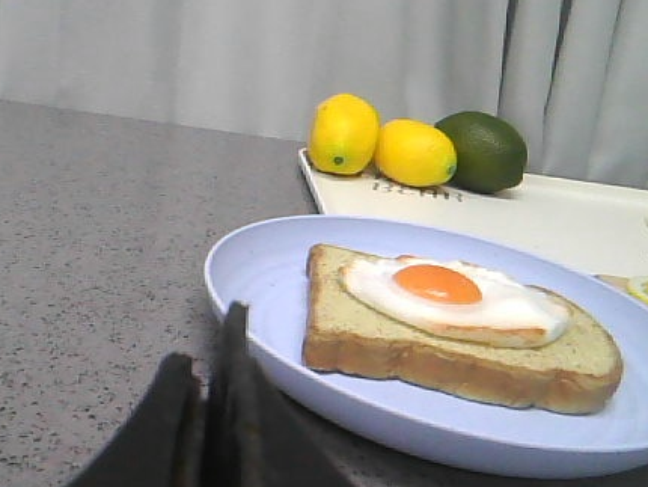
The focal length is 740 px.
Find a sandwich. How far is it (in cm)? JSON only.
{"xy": [457, 323], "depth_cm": 32.0}
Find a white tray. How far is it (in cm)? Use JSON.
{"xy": [549, 205], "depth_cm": 65.9}
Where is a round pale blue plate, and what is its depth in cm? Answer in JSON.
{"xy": [262, 273], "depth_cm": 39.3}
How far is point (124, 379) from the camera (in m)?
0.304
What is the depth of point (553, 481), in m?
0.278
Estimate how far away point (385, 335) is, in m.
0.316
